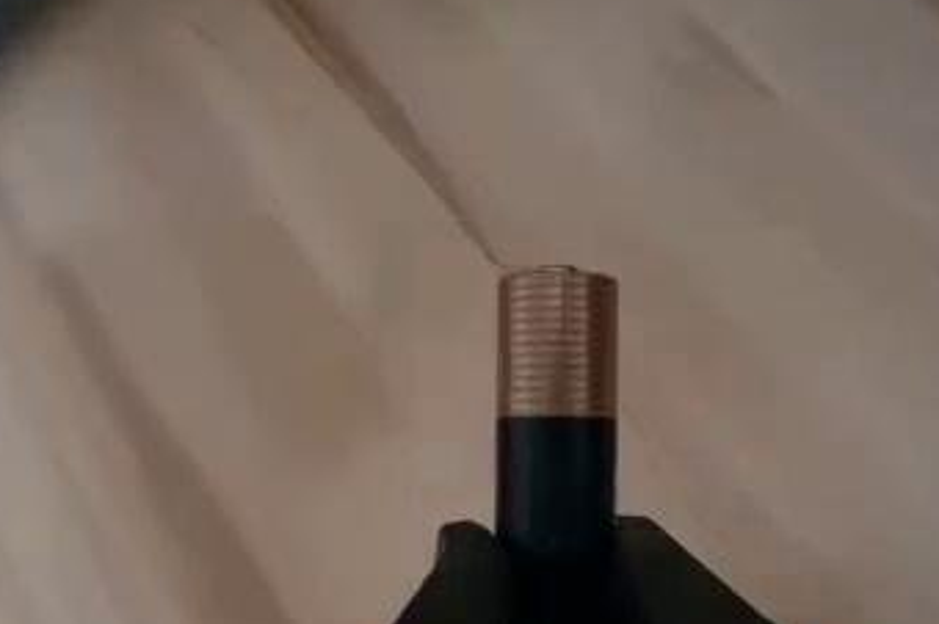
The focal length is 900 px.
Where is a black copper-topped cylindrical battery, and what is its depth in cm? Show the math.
Position in the image: (562, 299)
Endpoints: (498, 487), (611, 487)
Apparent span = 611 − 498 = 113 px
Physical span ≈ 1.3 cm
Distance from the camera = focal length × physical span ÷ apparent span = 900 × 1.3 ÷ 113 = 10.4 cm
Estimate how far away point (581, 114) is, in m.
0.275
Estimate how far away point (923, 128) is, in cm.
23.2
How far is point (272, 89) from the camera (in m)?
0.331
